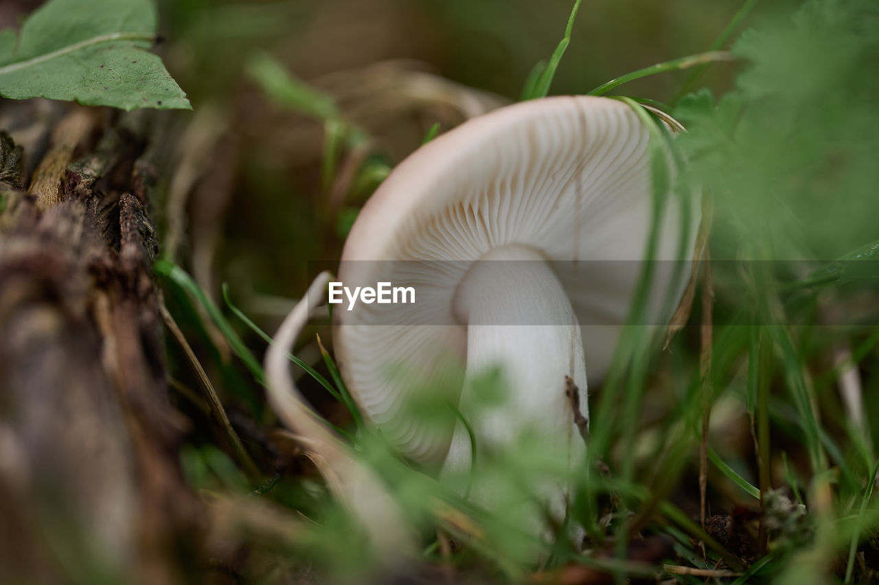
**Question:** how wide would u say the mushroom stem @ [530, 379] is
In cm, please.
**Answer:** It's about 2 centimeters across.

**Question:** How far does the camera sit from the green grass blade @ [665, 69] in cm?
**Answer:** About 11 centimeters.

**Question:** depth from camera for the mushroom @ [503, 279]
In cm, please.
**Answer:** It's 12 centimeters away.

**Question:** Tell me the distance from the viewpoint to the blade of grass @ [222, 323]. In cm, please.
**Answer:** It's about 11 centimeters away.

